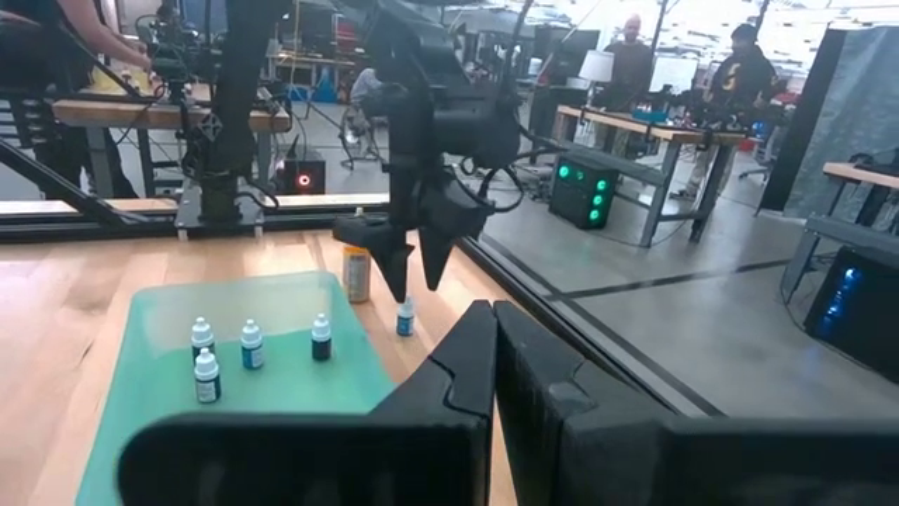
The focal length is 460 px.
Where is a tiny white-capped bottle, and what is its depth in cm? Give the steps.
Location: (250, 338)
Edge pixels: (250, 319), (253, 368)
Span in the image = sqrt((253 - 250)**2 + (368 - 319)**2) = 49 px
True span ~ 4.8 cm
Distance = focal length * true span / span in the image = 460 * 4.8 / 49 = 45.1 cm
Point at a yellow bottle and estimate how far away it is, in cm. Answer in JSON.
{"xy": [354, 260], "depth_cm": 56.6}
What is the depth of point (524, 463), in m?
0.08
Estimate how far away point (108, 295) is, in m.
0.53
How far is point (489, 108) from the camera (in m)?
0.41
